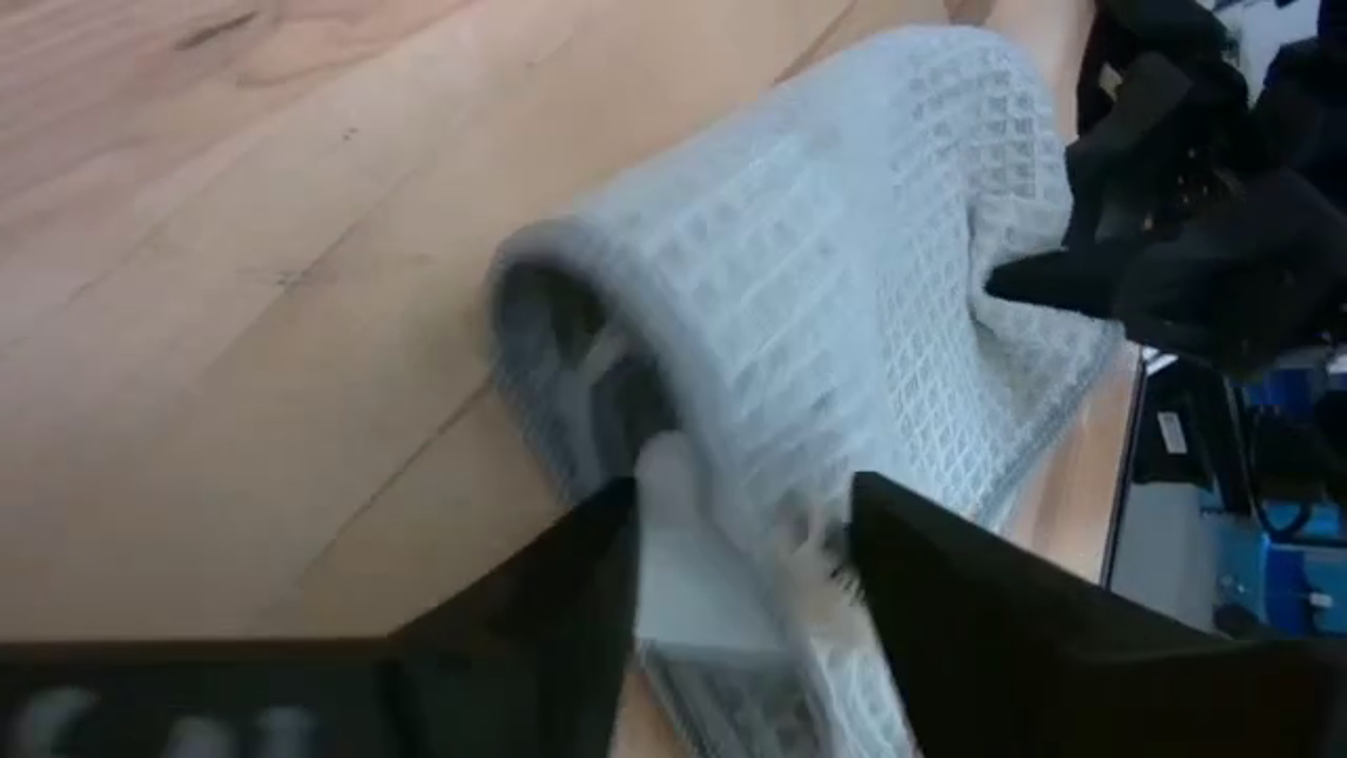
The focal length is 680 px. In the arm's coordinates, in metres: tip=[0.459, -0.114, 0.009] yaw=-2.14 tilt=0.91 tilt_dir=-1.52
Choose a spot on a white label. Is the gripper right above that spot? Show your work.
White label: pixel (706, 552)
Spot straight below the gripper: (715, 503)
Error right in the image ≈ 0.003 m
Error up in the image ≈ -0.009 m
Image right, in the arm's axes = (cos(yaw), sin(yaw)) = (cos(-2.14), sin(-2.14)) = (-0.539, -0.842)
Image up, in the arm's axes = (-sin(yaw), cos(yaw)) = (0.842, -0.539)
Move = error right × image right + error up × image up = 0.003 × (-0.539, -0.842) + (-0.009) × (0.842, -0.539) = (-0.009, 0.002) m
Goal = tip + move = (0.459, -0.114) + (-0.009, 0.002) = (0.450, -0.112) m
Distance to move = √((-0.009)² + 0.002²) = 0.009 m
Lined up (within 0.02 m)? 0.009 < 0.02, so yes
